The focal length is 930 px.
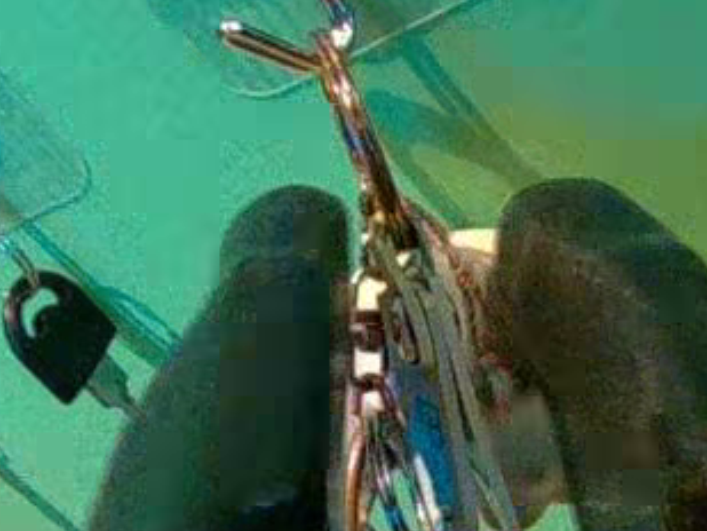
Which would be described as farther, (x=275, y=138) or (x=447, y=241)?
(x=275, y=138)

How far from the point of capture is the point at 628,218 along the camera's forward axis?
9.3cm

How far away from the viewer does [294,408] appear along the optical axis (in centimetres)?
6.9

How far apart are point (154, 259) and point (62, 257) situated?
0.079ft

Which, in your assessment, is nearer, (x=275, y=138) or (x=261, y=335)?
(x=261, y=335)

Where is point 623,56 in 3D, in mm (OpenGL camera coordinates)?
(33, 26, -112)

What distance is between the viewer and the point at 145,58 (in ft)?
0.464

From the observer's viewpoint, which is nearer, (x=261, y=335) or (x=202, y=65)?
(x=261, y=335)

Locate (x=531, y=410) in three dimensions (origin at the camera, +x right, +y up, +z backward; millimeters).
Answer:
(20, -16, -107)

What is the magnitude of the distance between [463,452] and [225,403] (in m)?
0.042

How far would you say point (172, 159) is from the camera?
0.156 metres

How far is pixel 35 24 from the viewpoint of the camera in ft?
0.477

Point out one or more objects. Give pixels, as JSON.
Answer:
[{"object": "key ring", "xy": [360, 163]}]

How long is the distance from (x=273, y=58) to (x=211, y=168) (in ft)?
0.113

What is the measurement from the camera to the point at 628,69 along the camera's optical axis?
4.46 inches

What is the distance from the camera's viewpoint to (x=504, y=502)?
0.101m

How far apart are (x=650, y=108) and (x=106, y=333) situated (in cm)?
12.8

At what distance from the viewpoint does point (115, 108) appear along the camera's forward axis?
5.99 inches
